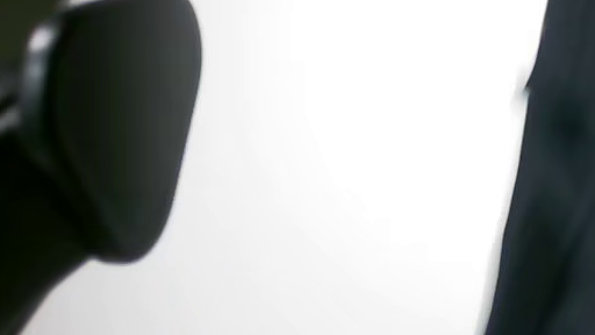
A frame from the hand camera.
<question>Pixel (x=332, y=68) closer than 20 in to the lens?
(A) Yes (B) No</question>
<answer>(A)</answer>
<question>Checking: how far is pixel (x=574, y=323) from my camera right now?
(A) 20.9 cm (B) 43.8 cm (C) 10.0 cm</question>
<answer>(A)</answer>
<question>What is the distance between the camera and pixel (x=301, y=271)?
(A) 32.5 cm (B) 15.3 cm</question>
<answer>(A)</answer>
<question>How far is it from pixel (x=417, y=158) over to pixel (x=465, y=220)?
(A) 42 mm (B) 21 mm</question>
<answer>(A)</answer>
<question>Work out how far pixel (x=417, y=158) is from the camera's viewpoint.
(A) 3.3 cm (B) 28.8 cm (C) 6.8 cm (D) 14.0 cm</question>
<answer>(B)</answer>
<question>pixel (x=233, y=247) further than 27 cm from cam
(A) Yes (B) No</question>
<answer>(A)</answer>
